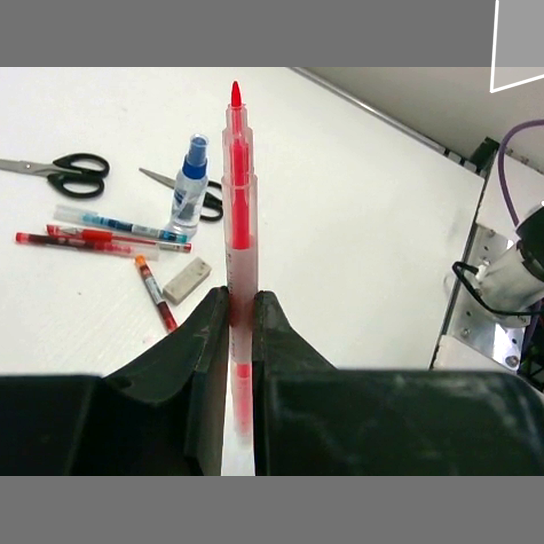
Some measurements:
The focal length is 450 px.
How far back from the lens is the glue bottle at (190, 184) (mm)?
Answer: 423
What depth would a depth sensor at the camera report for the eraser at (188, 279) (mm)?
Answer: 452
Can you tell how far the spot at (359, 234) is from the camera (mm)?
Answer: 563
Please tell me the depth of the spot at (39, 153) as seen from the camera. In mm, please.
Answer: 495
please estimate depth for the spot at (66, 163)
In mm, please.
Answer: 491
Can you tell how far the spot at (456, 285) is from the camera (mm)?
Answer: 560
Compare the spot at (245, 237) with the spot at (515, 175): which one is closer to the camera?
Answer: spot at (245, 237)
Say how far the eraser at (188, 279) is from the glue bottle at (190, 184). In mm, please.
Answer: 96
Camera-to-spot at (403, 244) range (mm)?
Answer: 575
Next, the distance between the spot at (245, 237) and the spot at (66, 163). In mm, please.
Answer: 438
